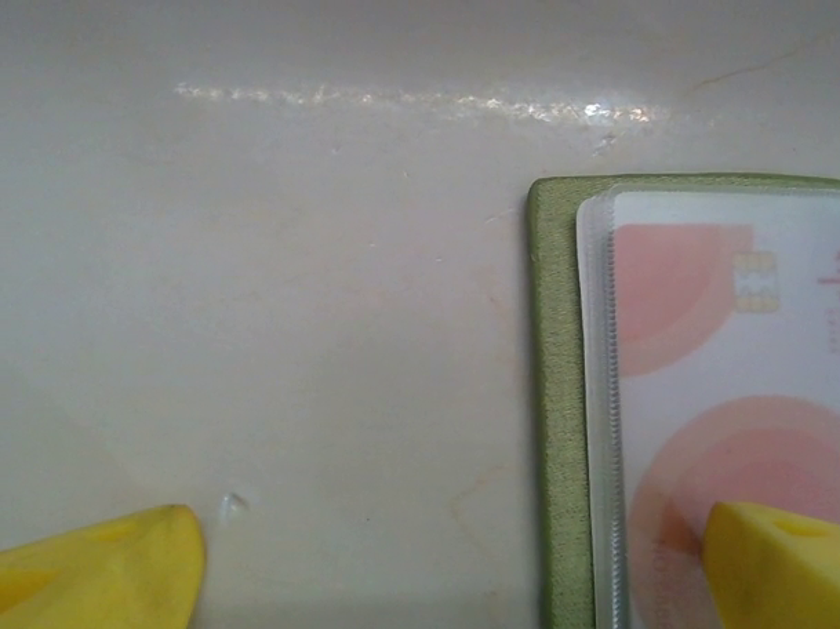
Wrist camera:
How far is the open card holder located at (559, 415) from the end of the gripper fingers? Reply in plain English.
Distance is 0.029 m.
